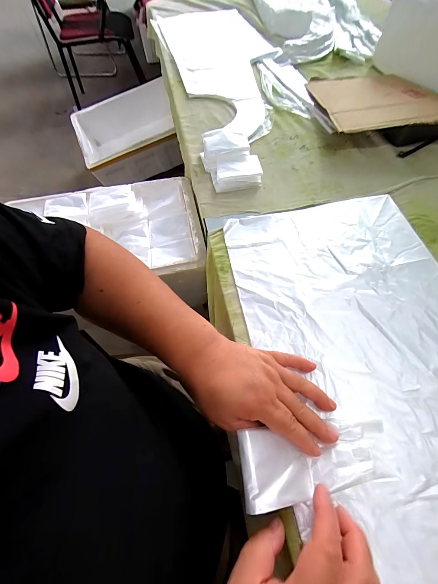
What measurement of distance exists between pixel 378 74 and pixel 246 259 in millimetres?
689

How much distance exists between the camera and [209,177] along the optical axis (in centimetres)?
53.1

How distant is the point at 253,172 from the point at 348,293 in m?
0.282

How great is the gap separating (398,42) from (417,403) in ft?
2.695

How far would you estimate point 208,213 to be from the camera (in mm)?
477

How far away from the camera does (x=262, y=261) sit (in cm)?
41.4

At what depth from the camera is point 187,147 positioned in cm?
58.3

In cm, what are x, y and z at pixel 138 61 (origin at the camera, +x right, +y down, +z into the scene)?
(-59.0, -170.1, 192.9)

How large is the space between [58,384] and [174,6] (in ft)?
4.816

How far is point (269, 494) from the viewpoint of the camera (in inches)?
9.38

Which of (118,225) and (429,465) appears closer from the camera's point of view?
(429,465)

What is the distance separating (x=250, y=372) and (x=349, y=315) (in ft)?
0.573

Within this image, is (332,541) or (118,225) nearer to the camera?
(332,541)

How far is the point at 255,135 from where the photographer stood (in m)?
0.585

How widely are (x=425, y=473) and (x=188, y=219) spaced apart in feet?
1.710

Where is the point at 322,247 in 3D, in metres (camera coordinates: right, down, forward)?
(0.168, -0.072, 0.417)

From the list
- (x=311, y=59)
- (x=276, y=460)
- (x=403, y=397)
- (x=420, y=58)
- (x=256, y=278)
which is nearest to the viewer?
(x=276, y=460)

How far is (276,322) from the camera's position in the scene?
1.185 ft

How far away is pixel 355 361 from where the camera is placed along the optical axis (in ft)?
1.084

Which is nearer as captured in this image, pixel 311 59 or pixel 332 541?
pixel 332 541

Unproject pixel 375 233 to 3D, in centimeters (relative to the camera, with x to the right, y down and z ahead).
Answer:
(26.0, -9.7, 42.4)

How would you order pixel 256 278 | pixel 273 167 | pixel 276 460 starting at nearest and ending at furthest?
1. pixel 276 460
2. pixel 256 278
3. pixel 273 167

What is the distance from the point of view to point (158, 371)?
1.326ft
